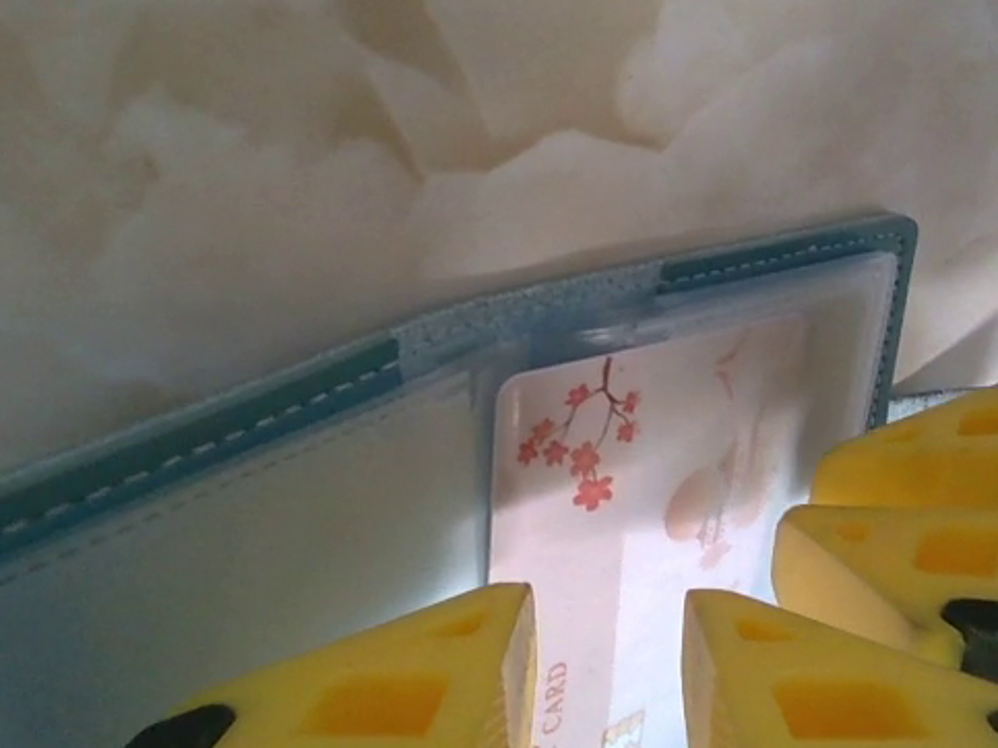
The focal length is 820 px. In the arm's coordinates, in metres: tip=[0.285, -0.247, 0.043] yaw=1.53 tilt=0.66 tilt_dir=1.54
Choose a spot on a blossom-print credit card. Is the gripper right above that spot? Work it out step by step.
Blossom-print credit card: at (639, 449)
Spot straight below the gripper: (505, 520)
Offset right in the picture: about 0.023 m
Offset up in the picture: about 0.003 m
Picture right, in the arm's axes = (cos(yaw), sin(yaw)) = (cos(1.53), sin(1.53)) = (0.041, 0.999)
Picture up, in the arm's axes = (-sin(yaw), cos(yaw)) = (-0.999, 0.041)
Move = offset right * picture right + offset up * picture up = 0.023 * (0.041, 0.999) + 0.003 * (-0.999, 0.041) = (-0.002, 0.023) m
New position = tip + move = (0.285, -0.247) + (-0.002, 0.023) = (0.283, -0.224) m
Distance to move = sqrt((-0.002)^2 + 0.023^2) = 0.023 m
Lined up (within 0.02 m)? 0.023 >= 0.02, so no
